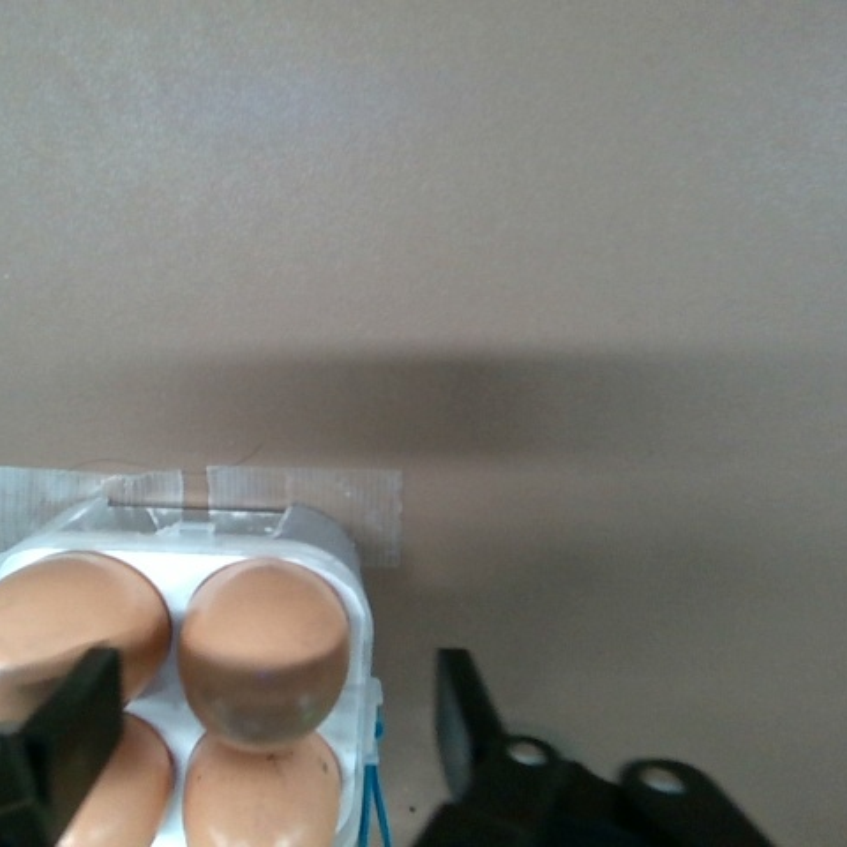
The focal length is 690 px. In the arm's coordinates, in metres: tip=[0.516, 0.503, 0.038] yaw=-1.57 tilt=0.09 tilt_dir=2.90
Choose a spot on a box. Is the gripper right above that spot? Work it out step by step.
Box: pixel (182, 678)
Spot straight below the gripper: (280, 674)
Gap right in the picture ~ -0.023 m
Gap up in the picture ~ 0.000 m
Picture right, in the arm's axes = (cos(yaw), sin(yaw)) = (cos(-1.57), sin(-1.57)) = (0.001, -1.000)
Picture up, in the arm's axes = (-sin(yaw), cos(yaw)) = (1.000, 0.001)
Move = gap right * picture right + gap up * picture up = -0.023 * (0.001, -1.000) + 0.000 * (1.000, 0.001) = (0.000, 0.023) m
Target = tip + move = (0.516, 0.503) + (0.000, 0.023) = (0.516, 0.526) m
Length of the move = sqrt(0.000**2 + 0.023**2) = 0.023 m
Lined up (within 0.02 m)? 0.023 >= 0.02, so no
